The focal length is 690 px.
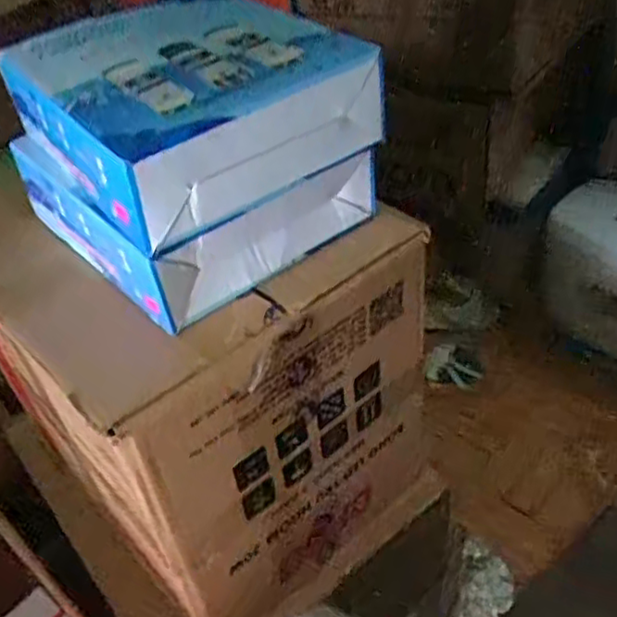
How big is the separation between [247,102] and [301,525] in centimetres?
42.5

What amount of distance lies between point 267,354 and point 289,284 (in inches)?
2.79

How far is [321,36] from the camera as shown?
1.827ft

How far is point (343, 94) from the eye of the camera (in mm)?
519

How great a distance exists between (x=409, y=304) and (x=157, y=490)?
28.2 cm

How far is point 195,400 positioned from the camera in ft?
1.693

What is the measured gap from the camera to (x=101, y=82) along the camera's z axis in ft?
1.806

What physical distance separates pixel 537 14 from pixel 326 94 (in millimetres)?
186

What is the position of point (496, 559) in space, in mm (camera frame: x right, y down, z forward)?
(329, 439, 1216)

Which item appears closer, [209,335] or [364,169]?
[209,335]

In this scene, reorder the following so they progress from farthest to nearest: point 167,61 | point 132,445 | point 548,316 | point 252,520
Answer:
1. point 548,316
2. point 252,520
3. point 167,61
4. point 132,445

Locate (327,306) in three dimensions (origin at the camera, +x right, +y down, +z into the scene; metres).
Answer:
(0.015, -0.002, 0.564)

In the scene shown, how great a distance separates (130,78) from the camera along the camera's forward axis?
0.541 metres

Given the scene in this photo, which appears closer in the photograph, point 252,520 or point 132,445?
point 132,445

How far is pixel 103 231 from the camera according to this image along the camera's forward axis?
1.821 ft

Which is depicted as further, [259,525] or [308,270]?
[259,525]

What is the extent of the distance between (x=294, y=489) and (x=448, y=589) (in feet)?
2.251

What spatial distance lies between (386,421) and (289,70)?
0.371 m

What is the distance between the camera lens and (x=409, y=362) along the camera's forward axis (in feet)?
2.322

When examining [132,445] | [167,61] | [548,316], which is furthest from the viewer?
[548,316]

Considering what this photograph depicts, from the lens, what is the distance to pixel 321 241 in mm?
608

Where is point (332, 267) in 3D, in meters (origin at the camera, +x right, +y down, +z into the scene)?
(0.021, -0.036, 0.609)

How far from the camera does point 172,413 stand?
0.509m
